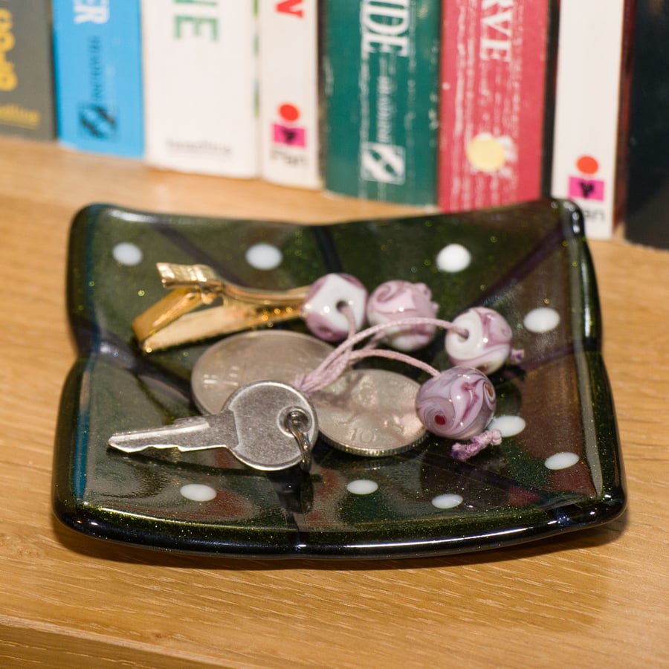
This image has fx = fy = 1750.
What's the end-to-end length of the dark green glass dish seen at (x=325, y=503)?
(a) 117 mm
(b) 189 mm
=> a
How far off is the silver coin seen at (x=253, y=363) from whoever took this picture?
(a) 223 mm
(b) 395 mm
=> b
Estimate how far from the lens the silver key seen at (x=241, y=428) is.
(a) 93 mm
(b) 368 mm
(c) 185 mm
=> b
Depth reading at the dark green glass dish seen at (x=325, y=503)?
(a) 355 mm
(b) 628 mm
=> a
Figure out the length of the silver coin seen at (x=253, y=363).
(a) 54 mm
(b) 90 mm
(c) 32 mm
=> c
